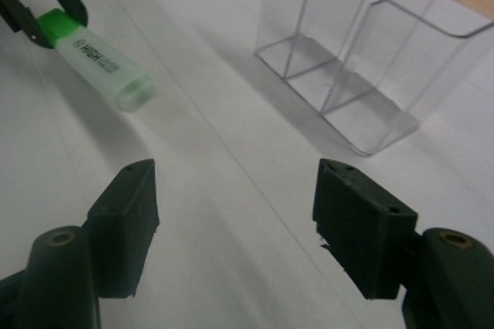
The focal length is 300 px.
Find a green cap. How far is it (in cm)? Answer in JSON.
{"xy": [56, 23], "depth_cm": 19.3}
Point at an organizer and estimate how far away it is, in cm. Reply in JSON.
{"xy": [372, 58], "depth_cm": 15.9}
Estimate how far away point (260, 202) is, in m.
0.175
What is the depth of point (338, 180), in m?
0.087
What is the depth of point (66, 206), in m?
0.172
